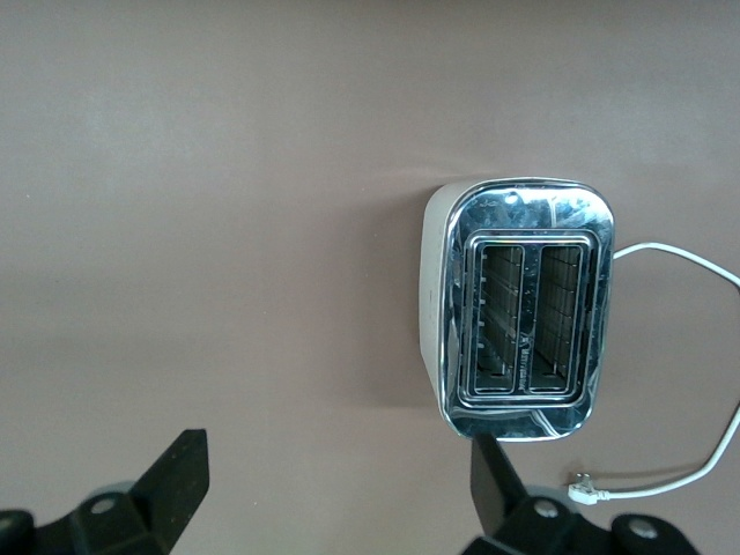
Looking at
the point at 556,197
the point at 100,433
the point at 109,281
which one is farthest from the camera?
the point at 100,433

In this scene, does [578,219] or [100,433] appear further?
[100,433]

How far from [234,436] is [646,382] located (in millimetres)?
580

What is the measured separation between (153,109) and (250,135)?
11.9 centimetres

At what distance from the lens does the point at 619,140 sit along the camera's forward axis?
21.67 inches

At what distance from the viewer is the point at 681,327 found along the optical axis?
0.601 m

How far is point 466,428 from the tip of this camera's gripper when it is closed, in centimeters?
29.4

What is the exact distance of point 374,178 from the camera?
1.819 feet

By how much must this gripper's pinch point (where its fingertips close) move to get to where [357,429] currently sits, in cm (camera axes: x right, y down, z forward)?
(-1.0, 15.0, 46.0)

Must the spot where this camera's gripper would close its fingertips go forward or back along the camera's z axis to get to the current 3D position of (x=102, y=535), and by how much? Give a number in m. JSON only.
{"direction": "back", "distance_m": 0.068}

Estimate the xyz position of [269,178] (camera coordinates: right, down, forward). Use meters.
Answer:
(-0.127, -0.125, 0.552)

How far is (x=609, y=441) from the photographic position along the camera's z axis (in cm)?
63.4

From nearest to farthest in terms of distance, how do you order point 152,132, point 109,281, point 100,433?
point 152,132
point 109,281
point 100,433

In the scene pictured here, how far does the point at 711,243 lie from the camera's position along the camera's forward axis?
22.76 inches

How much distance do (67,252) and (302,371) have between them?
33.7 cm

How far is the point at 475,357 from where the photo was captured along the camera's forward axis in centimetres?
41.9

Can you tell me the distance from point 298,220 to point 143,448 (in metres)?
0.391

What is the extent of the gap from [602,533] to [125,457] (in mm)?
688

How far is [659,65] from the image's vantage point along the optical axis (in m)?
0.534

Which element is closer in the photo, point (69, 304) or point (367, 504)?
point (69, 304)

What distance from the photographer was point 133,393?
607 mm

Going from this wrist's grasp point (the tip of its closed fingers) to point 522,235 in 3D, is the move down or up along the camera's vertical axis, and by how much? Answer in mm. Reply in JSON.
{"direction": "up", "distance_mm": 98}

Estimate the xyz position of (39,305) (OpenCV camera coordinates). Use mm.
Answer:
(-436, 34, 579)

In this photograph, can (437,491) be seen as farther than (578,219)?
Yes

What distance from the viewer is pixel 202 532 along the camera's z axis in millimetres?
654

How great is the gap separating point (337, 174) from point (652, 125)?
15.54 inches

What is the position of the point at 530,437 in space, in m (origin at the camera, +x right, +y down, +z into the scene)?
(0.151, 0.152, 0.429)
